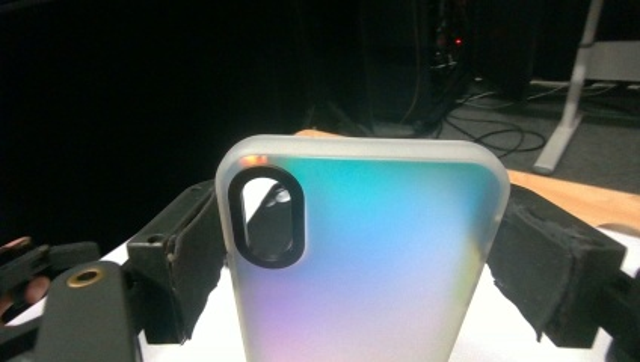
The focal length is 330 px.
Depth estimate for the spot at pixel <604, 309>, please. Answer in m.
0.064 meters.

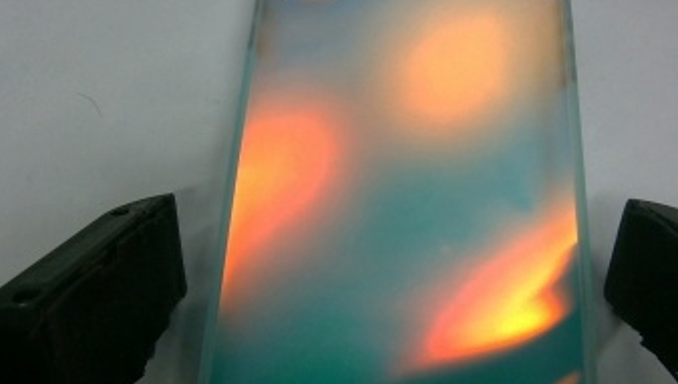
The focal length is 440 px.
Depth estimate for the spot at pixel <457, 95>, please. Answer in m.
0.105 meters.

